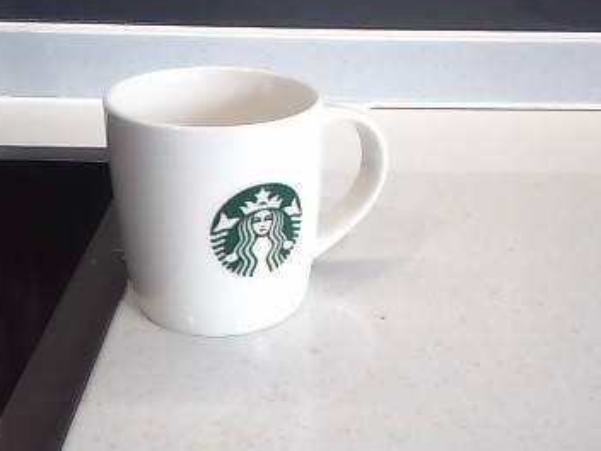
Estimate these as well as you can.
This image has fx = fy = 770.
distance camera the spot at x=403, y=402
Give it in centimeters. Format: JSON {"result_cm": 27.5}
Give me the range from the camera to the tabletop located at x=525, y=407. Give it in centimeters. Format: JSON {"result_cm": 27.3}
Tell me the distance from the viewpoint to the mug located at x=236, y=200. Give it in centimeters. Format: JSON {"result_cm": 28.0}
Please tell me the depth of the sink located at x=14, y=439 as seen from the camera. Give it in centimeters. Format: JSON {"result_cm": 25.4}
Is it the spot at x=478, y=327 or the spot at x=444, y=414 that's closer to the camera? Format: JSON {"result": "spot at x=444, y=414"}
